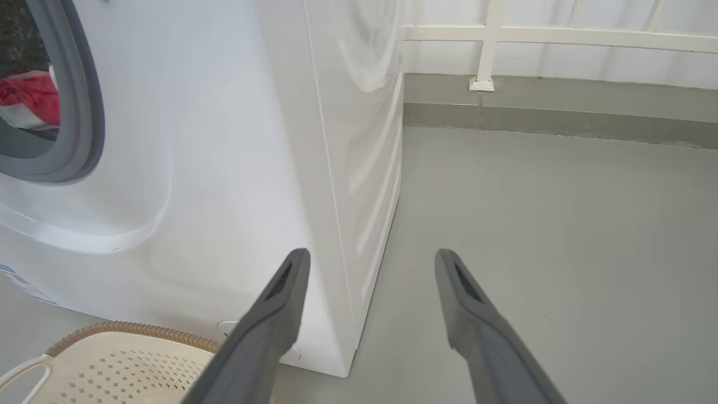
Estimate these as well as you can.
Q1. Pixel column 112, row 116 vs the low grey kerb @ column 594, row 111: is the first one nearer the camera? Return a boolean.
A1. True

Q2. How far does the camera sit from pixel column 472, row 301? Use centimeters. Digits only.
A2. 7.6

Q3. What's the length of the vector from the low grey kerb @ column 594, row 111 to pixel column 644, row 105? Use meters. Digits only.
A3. 0.148

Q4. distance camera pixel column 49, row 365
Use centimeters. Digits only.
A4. 32.1

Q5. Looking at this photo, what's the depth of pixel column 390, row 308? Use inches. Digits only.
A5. 19.3

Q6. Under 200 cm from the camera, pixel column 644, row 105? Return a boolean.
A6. True

